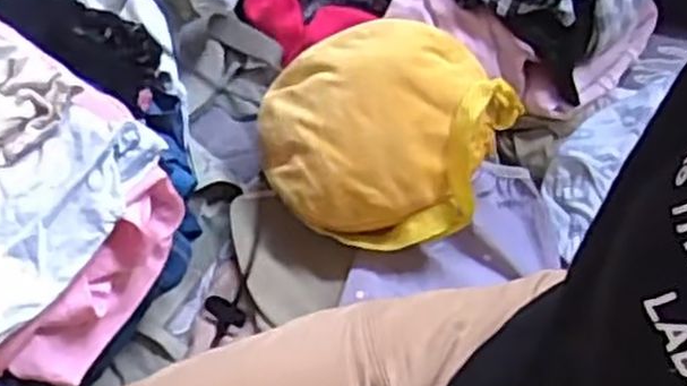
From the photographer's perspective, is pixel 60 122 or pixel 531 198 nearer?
pixel 60 122

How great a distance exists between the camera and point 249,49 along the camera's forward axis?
78.2 cm

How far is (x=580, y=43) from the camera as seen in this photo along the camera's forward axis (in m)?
0.723

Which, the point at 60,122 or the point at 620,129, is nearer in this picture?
the point at 60,122

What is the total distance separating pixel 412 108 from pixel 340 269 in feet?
0.463

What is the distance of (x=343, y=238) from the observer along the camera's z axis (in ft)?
2.240

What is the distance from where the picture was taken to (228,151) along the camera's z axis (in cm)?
76.9

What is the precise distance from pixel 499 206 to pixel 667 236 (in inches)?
18.12

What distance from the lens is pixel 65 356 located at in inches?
22.27

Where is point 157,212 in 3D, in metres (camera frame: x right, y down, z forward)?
(-0.128, 0.013, 0.596)

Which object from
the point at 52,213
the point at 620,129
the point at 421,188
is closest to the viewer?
the point at 52,213

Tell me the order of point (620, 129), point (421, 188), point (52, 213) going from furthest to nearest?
point (620, 129)
point (421, 188)
point (52, 213)

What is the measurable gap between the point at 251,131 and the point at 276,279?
15.3 centimetres

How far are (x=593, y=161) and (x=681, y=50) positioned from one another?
0.169 metres

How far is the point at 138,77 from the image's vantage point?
2.297 ft

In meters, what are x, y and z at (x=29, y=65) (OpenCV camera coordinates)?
(-0.215, -0.088, 0.590)

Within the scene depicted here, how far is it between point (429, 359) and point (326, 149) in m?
0.193

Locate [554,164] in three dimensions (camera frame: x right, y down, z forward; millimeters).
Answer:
(177, -24, 728)

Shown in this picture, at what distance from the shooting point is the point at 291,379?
0.565 meters

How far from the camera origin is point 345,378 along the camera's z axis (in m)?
0.556

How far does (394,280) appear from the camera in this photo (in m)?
0.680

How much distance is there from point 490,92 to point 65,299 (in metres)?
0.331

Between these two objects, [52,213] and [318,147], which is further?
[318,147]
